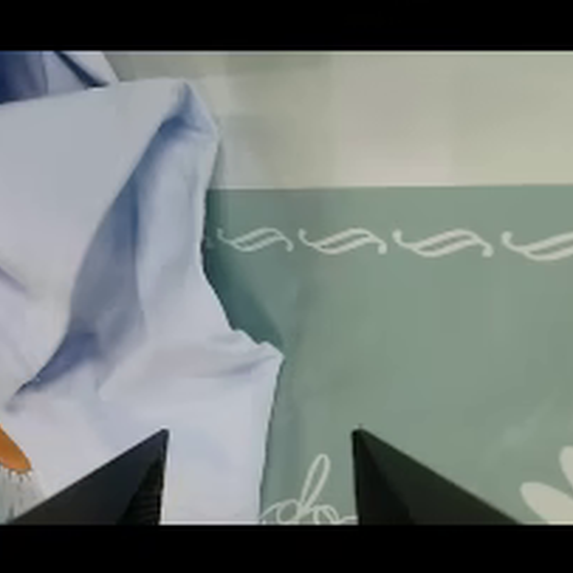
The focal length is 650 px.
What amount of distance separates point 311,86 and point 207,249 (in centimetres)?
7.6

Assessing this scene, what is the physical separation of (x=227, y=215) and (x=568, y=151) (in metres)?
0.121

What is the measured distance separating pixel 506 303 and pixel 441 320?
2.2 centimetres

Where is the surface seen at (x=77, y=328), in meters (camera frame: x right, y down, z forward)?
(-0.093, 0.019, 0.283)

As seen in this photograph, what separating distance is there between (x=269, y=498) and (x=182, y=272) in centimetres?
10.7

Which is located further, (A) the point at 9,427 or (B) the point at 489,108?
(A) the point at 9,427

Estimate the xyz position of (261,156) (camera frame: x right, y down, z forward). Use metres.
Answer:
(-0.010, -0.048, 0.244)

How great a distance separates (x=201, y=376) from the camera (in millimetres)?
272

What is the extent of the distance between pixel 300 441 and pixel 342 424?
2.2 centimetres

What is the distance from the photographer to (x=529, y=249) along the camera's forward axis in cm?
21.5

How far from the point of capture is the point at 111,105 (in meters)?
0.256

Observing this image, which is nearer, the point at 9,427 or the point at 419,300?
the point at 419,300

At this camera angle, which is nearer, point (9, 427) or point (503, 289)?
point (503, 289)

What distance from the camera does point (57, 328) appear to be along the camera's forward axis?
279mm

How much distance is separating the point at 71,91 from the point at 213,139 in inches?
2.64

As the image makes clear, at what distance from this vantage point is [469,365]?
0.232 metres

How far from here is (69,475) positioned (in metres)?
0.318

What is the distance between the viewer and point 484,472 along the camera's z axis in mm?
239

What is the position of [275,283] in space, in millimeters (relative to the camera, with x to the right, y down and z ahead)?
(-5, -1, 255)

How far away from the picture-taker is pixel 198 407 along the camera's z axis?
0.907 feet

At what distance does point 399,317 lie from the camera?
0.780ft
